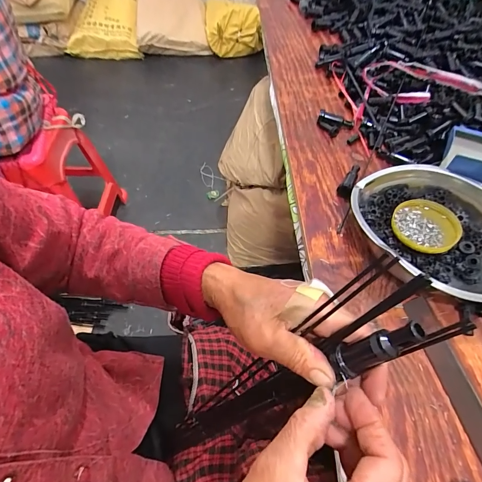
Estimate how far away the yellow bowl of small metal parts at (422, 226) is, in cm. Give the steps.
Edge pixels: (391, 226), (462, 226)
Real span ≈ 9.7 cm
Span in pixels = 462 − 391 = 71 px
Focal length ≈ 320 px
Distance from the camera = focal length × real span / span in pixels = 320 × 9.7 / 71 = 43.7 cm
